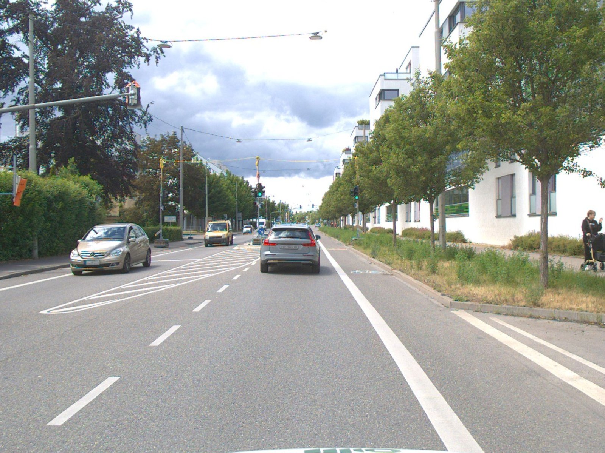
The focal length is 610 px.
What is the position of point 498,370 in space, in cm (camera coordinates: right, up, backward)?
(211, -147, -649)

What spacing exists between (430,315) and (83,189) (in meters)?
24.9

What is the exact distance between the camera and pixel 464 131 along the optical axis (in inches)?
495

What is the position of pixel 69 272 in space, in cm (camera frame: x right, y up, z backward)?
(-816, -154, -2170)

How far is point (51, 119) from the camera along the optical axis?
44809 millimetres

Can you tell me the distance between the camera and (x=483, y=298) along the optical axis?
446 inches

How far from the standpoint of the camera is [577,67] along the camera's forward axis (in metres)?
10.4

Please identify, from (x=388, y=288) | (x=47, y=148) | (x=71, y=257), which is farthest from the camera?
(x=47, y=148)

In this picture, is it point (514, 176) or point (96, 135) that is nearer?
point (514, 176)

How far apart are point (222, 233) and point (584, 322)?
36514 millimetres

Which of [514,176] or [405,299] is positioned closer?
[405,299]

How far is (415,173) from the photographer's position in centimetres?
2055

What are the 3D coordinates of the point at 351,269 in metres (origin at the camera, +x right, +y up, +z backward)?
(1.65, -1.38, -20.41)

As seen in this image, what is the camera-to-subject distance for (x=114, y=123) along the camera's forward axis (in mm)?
45763

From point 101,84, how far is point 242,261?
94.6ft

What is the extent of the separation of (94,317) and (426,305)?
5870 millimetres

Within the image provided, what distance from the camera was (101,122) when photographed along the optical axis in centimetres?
4594

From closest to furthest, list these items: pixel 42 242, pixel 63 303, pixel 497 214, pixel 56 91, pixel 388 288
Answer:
pixel 63 303
pixel 388 288
pixel 42 242
pixel 497 214
pixel 56 91

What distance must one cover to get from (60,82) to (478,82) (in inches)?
1424

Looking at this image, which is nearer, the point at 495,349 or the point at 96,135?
the point at 495,349

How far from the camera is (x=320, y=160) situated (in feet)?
141

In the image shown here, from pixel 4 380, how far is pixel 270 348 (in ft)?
9.56

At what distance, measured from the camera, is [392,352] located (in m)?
7.36
